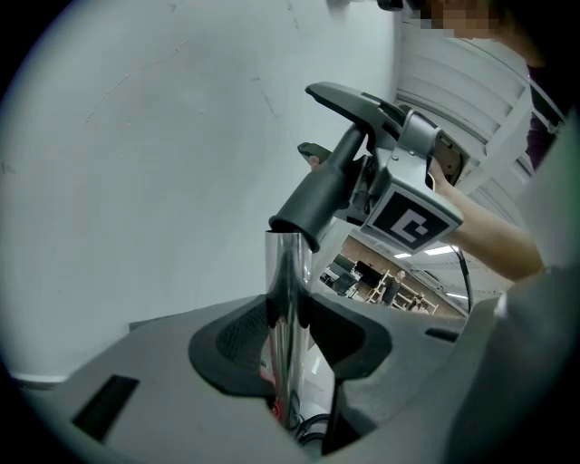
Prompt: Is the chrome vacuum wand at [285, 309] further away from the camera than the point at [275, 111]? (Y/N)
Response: N

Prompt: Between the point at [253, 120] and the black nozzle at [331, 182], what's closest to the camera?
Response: the black nozzle at [331, 182]

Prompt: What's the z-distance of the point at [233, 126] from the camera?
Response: approx. 17.5 cm

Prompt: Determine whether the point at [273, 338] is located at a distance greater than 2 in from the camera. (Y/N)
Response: Y

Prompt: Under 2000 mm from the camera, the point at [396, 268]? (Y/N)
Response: N

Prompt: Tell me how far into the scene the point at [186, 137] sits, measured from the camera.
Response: approx. 13.4 cm

